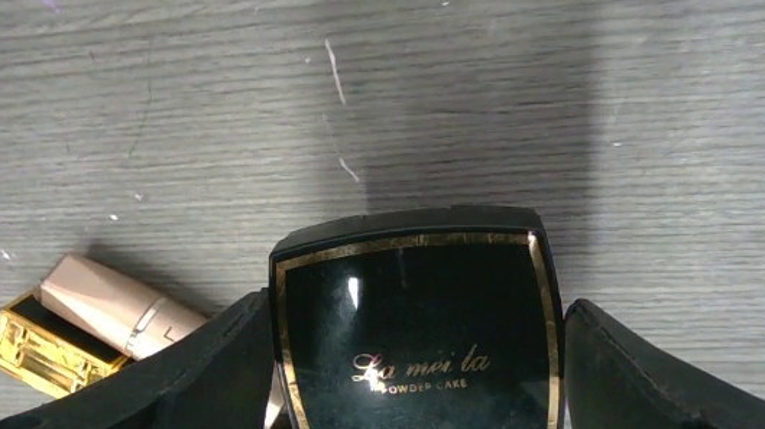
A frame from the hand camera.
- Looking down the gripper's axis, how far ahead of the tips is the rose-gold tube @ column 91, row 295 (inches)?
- Around 0.9 inches forward.
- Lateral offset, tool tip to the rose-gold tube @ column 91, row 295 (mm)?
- It comes to 97 millimeters left.
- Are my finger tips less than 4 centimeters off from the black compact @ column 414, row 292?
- yes
